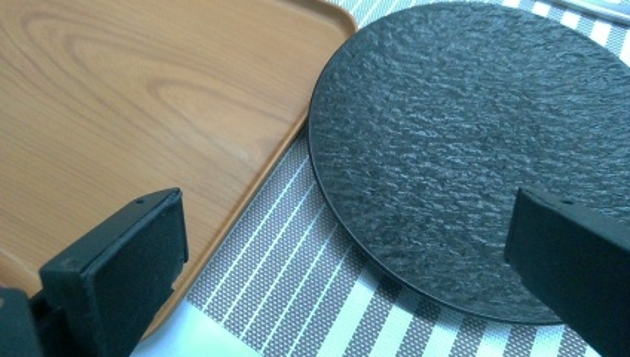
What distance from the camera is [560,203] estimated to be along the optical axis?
7.8cm

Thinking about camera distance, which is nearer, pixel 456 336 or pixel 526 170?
pixel 456 336

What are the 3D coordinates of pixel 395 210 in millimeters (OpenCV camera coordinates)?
(45, 18, 178)

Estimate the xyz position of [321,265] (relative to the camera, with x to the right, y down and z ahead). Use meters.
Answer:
(0.004, 0.049, 0.182)

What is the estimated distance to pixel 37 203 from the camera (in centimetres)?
19.9

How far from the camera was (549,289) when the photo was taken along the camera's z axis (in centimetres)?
7.7

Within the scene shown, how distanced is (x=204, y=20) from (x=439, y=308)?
26.3 cm

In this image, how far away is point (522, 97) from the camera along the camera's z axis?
0.686 feet

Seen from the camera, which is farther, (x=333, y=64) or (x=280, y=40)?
(x=280, y=40)

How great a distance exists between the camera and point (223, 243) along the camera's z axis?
18.8 cm

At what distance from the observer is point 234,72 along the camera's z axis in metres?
0.235

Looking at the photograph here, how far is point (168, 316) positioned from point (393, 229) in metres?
0.125

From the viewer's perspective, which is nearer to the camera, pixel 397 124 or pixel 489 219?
pixel 489 219

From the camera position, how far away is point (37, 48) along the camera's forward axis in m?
0.248

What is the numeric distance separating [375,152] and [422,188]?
3.4 centimetres

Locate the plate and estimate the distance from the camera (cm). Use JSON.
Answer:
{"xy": [476, 149], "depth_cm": 19.7}

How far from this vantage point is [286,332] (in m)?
0.169

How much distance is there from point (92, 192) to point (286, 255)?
0.128 meters
